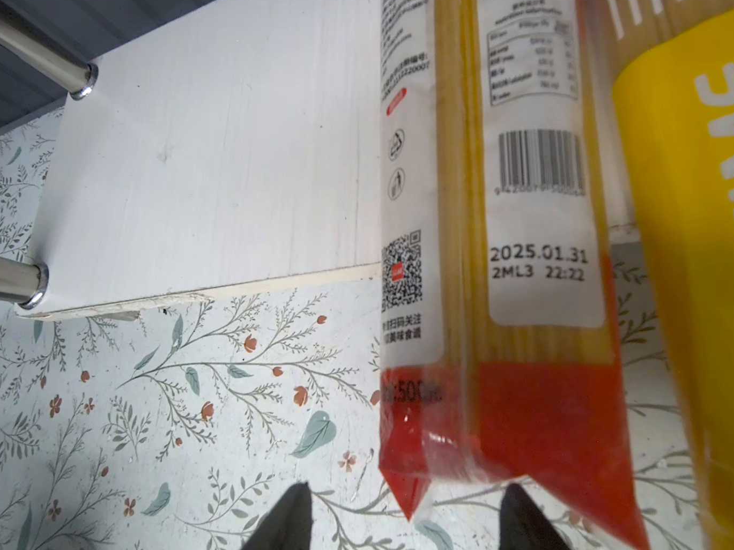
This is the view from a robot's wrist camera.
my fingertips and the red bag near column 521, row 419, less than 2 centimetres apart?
No
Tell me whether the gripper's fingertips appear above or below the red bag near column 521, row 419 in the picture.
Below
